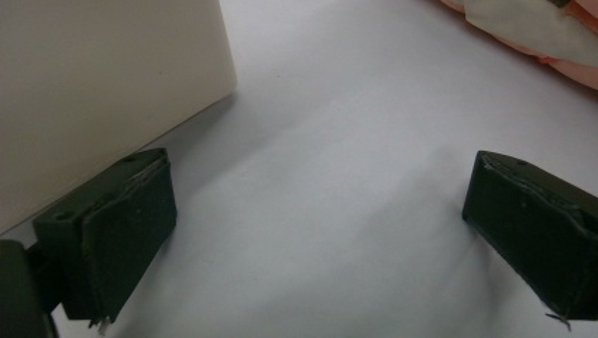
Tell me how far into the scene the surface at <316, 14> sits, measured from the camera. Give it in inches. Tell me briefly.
Seen from the camera, the surface at <316, 14> lies at a depth of 5.0 inches.

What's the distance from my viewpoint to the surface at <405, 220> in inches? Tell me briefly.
The camera sees the surface at <405, 220> at a depth of 3.5 inches.

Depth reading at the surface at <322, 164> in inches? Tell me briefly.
Relative to the camera, the surface at <322, 164> sits at a depth of 3.7 inches.

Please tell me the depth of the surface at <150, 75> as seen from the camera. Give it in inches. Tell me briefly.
The distance from the camera to the surface at <150, 75> is 3.1 inches.

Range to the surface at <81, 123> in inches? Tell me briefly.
From where the picture was taken, the surface at <81, 123> is about 2.9 inches away.

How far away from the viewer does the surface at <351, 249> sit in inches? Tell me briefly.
The camera is separated from the surface at <351, 249> by 3.3 inches.

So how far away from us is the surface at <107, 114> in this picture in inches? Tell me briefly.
The surface at <107, 114> is at a depth of 3.1 inches.

